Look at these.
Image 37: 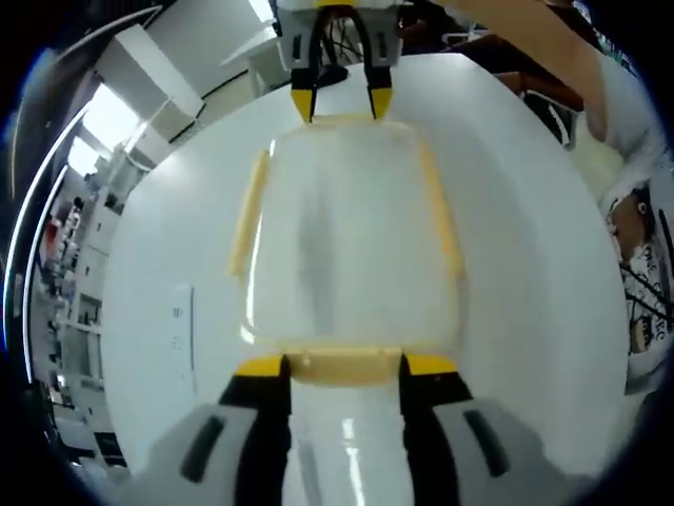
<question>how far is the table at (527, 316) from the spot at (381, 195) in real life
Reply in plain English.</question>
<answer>The estimated distance from the table at (527, 316) to the spot at (381, 195) is 17.5 centimeters.</answer>
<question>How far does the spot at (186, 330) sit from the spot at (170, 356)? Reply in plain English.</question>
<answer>The spot at (186, 330) lies at a distance from the spot at (170, 356) of about 6.7 centimeters.</answer>
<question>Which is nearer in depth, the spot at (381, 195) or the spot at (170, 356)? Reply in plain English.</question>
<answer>Comparing the spot at (381, 195) with the spot at (170, 356), the nearer to the camera is the spot at (381, 195).</answer>
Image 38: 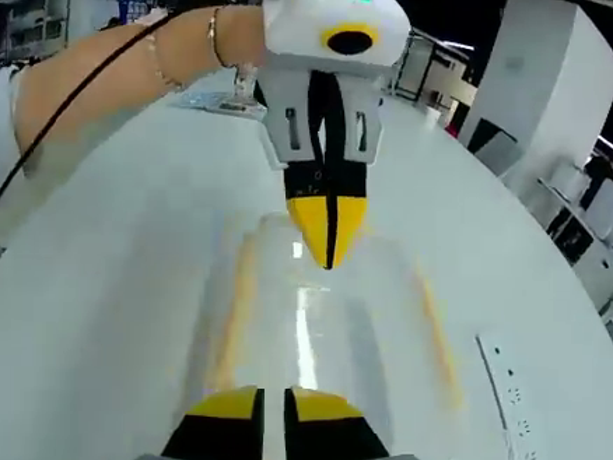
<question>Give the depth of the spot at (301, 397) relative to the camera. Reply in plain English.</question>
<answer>The depth of the spot at (301, 397) is 9.6 centimeters.</answer>
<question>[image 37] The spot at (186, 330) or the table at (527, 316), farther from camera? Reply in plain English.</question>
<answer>Between the spot at (186, 330) and the table at (527, 316), the greater distance from the camera belongs to the spot at (186, 330).</answer>
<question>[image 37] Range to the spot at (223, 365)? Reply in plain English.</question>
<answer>Looking through the camera, the spot at (223, 365) is about 20.1 centimeters away.</answer>
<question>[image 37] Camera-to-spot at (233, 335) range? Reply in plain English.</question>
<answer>The z-distance from the camera to the spot at (233, 335) is 21.0 centimeters.</answer>
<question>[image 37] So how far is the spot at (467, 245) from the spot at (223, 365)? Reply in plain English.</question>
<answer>Taking depth into account, the spot at (467, 245) and the spot at (223, 365) are 27.9 centimeters apart.</answer>
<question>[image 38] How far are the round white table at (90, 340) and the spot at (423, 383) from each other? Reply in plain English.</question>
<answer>The actual distance between the round white table at (90, 340) and the spot at (423, 383) is close to 29.8 centimeters.</answer>
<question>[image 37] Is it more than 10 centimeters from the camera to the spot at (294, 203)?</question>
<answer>yes</answer>
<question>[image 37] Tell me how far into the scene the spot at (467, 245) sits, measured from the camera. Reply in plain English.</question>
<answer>The spot at (467, 245) lies at roughly 17.6 centimeters from the camera.</answer>
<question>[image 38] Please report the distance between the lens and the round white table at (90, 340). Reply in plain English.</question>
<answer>The round white table at (90, 340) is at a depth of 17.8 centimeters.</answer>
